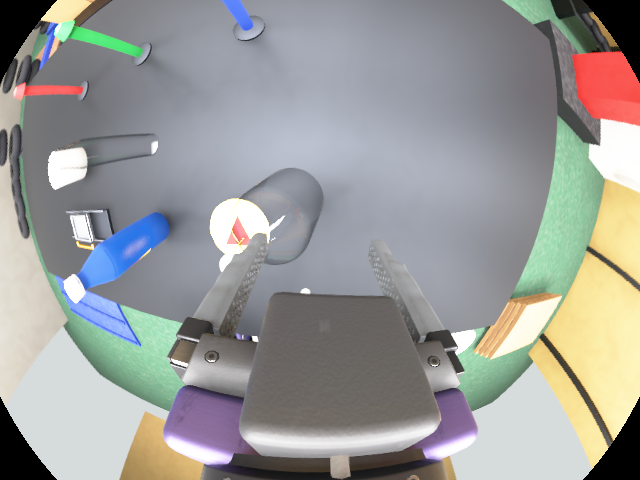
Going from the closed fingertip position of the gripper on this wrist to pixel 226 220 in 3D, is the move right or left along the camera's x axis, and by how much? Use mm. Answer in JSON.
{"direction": "left", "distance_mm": 149}

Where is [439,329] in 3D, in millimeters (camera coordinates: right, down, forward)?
(52, 39, 78)

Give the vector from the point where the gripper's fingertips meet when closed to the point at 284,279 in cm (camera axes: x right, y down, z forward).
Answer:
(-6.2, 6.5, 20.0)

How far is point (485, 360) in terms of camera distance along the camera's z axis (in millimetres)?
2010

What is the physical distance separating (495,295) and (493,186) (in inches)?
11.62

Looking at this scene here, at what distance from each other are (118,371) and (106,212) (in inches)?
195.12

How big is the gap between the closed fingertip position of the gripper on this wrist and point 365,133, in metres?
0.198

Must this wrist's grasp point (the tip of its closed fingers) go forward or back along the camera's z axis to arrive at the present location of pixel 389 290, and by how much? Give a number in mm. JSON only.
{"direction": "back", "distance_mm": 50}

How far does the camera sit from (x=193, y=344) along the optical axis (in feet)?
0.200

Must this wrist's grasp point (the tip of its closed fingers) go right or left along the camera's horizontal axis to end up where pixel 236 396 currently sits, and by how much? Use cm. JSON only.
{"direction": "left", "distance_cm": 2.0}

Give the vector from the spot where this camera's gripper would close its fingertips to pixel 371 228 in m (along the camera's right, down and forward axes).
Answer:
(0.082, -0.023, 0.164)

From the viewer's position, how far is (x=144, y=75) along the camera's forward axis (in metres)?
0.206

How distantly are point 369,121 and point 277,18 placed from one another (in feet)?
0.731

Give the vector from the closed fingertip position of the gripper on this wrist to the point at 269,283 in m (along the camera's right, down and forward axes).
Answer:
(-0.090, 0.074, 0.204)

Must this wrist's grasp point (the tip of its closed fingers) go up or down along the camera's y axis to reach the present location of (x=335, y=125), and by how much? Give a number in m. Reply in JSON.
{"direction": "up", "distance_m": 0.164}

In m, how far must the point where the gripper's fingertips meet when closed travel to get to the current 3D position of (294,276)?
0.211

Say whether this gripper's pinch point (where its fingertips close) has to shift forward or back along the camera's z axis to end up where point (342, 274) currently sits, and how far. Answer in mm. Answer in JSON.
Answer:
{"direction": "forward", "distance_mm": 198}

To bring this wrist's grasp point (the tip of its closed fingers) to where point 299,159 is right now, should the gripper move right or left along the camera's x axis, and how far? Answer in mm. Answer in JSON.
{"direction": "left", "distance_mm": 28}

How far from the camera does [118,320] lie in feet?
5.062

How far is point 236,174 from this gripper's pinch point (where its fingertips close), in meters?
0.204
